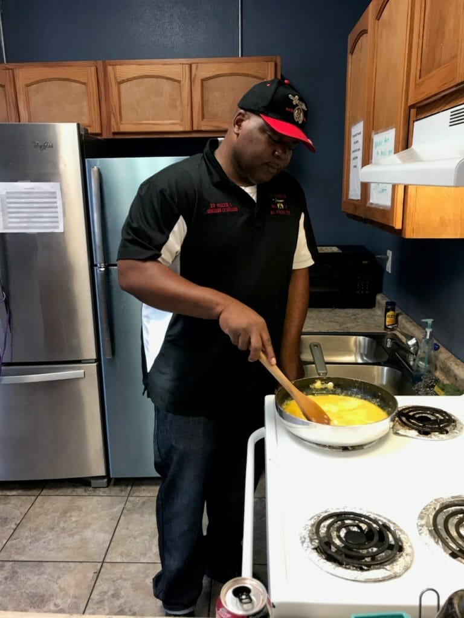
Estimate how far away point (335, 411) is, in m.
1.278
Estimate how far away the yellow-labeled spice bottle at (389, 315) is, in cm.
220.1
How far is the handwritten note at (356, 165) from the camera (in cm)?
200.6
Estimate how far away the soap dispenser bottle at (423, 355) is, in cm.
169.8
